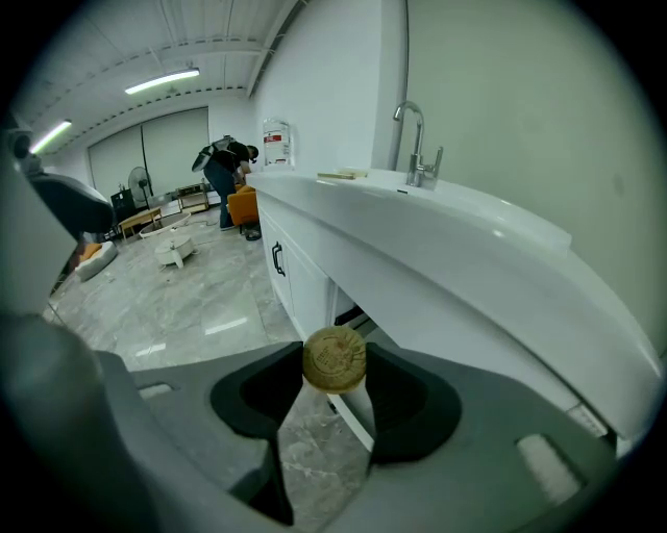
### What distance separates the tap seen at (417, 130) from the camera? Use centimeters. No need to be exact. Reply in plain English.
The camera sees the tap seen at (417, 130) at a depth of 36 centimeters.

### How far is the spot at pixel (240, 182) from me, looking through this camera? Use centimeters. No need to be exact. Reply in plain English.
From where the picture was taken, the spot at pixel (240, 182) is about 214 centimeters away.

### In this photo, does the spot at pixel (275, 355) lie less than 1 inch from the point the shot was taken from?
No.

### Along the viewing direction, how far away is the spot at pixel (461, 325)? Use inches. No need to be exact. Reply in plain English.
In camera coordinates, the spot at pixel (461, 325) has a depth of 3 inches.

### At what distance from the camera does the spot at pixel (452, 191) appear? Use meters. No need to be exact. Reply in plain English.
The spot at pixel (452, 191) sits 0.40 meters from the camera.

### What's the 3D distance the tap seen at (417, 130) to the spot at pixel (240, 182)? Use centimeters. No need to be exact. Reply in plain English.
A string stretched from the tap seen at (417, 130) to the spot at pixel (240, 182) would measure 267 centimeters.

